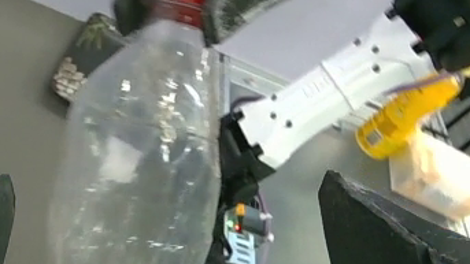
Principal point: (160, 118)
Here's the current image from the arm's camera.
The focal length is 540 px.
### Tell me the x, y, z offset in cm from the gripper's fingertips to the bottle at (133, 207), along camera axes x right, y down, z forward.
(-0.9, 0.9, 1.8)

